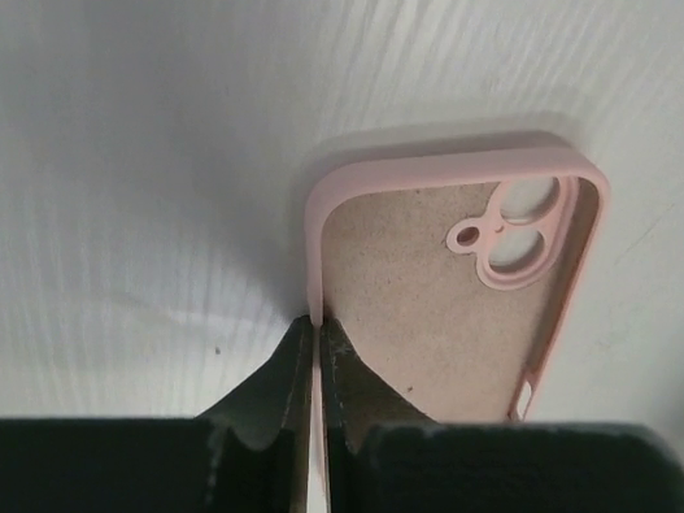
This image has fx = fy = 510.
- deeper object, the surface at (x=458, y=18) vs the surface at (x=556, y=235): the surface at (x=556, y=235)
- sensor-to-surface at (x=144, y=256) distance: 125 mm
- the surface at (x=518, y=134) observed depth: 124 mm
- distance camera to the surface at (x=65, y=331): 135 mm
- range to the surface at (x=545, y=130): 124 mm
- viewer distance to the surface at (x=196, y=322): 142 mm
